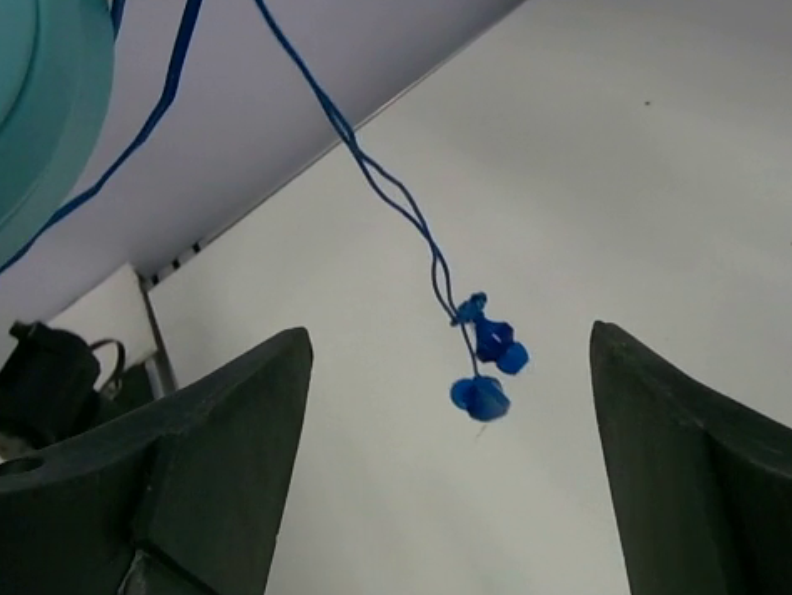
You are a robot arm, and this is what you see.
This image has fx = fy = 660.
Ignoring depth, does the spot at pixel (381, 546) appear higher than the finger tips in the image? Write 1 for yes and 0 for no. 0
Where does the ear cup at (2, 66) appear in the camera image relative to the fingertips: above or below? above
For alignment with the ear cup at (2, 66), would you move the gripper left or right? left
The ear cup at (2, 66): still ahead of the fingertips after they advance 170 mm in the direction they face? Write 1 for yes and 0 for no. 0
